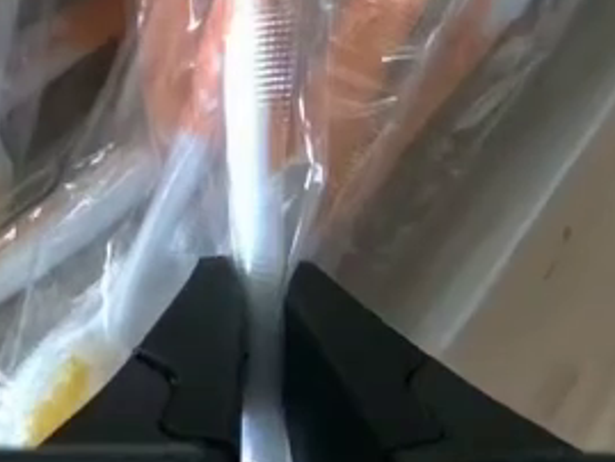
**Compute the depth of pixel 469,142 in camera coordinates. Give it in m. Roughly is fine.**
around 0.19 m

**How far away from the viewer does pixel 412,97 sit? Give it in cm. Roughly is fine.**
around 17 cm

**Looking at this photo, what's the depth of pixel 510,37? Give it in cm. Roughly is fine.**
around 19 cm

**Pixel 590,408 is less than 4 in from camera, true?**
no

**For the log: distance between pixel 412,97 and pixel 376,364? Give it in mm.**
around 108 mm

